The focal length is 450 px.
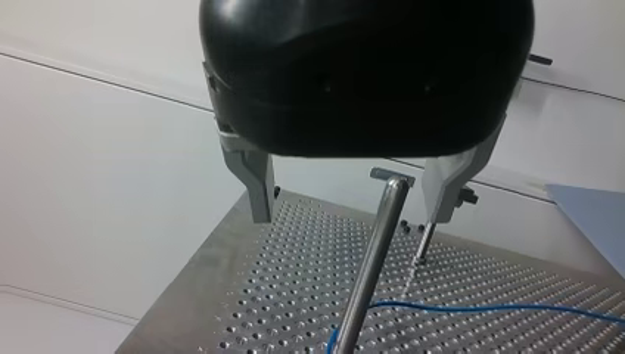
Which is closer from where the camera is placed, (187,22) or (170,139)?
(170,139)

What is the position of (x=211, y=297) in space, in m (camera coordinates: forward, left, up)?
(0.369, 0.087, -0.087)

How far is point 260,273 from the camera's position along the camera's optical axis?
429mm

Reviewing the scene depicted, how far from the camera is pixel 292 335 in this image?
34.8cm

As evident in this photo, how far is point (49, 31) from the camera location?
1310 millimetres

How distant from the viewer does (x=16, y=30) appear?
132.2 cm

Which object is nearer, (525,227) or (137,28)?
(525,227)

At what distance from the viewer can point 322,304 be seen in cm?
40.8

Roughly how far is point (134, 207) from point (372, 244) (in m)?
1.136

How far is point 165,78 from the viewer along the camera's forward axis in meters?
1.304

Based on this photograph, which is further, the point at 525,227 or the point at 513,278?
the point at 525,227

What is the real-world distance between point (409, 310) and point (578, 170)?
45.24 inches

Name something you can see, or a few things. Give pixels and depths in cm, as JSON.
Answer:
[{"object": "upright post", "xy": [372, 250], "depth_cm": 23.2}]

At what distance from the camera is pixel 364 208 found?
119.4 centimetres

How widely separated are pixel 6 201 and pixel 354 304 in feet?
4.426

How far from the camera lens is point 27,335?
1.186 m

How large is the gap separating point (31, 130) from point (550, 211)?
137.6 centimetres

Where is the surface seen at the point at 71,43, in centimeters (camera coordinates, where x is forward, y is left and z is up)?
(130.9, 71.7, 43.0)
